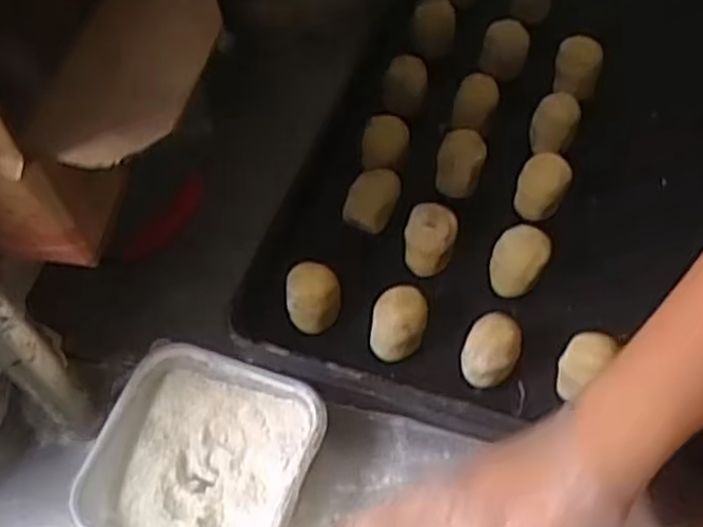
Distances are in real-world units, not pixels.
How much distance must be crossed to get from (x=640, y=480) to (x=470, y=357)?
0.594ft

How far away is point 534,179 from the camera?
2.188 feet

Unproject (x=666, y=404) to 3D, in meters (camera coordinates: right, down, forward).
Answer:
(0.166, 0.074, 0.417)

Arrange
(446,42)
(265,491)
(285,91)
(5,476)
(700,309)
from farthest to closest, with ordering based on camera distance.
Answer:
(285,91) → (446,42) → (5,476) → (265,491) → (700,309)

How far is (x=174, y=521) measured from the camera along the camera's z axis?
0.595 meters

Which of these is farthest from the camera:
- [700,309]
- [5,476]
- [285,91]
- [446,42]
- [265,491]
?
[285,91]

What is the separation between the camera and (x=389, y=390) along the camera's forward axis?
0.588m

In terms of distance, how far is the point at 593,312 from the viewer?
64.5cm

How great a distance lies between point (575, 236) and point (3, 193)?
45.7 centimetres

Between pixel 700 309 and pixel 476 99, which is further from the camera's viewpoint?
pixel 476 99

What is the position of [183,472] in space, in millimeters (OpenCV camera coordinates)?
(-132, 165, 628)

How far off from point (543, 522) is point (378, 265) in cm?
43.3

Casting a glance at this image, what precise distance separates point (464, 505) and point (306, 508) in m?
0.212

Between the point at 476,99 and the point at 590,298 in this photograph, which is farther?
the point at 476,99

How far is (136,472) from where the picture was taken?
24.69 inches

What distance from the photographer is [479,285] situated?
66.2 centimetres

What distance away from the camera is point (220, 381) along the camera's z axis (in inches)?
25.50

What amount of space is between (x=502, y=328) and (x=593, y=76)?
311 mm

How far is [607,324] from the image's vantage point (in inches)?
25.24

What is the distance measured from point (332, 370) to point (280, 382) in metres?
0.052

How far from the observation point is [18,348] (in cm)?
54.0

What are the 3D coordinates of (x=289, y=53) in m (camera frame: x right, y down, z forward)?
(-0.073, -0.248, 0.939)

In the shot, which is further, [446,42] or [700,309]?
[446,42]
